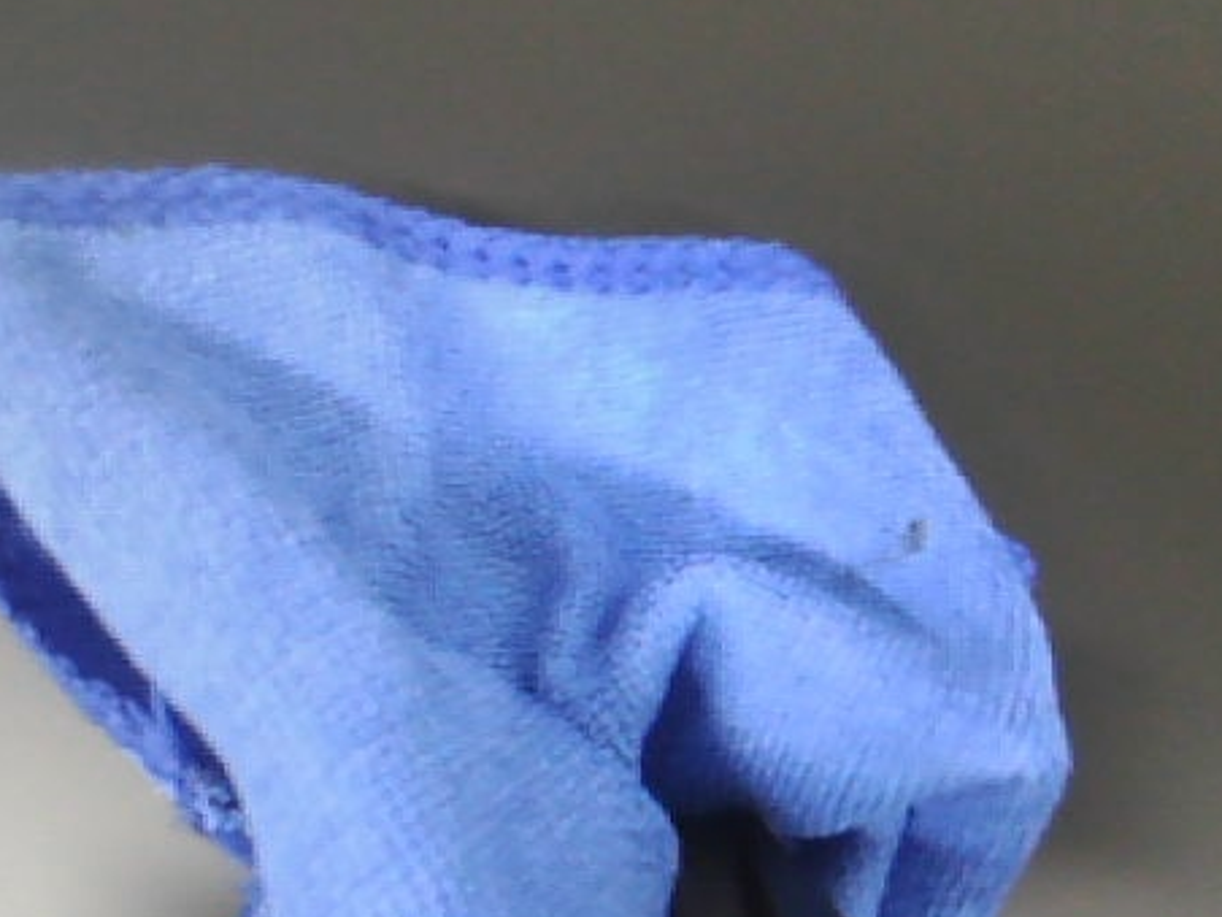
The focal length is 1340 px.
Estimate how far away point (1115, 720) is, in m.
0.15
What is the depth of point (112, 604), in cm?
10.5
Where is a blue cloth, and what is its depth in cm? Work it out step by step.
Pixel: (460, 550)
Edge pixels: (147, 766), (975, 503)
Size in pixels = √((975 − 147)² + (766 − 503)²) = 869 px
Physical size ≈ 8.4 cm
Depth = focal length × physical size ÷ size in pixels = 1340 × 8.4 ÷ 869 = 13.0 cm
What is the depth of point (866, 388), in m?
0.14
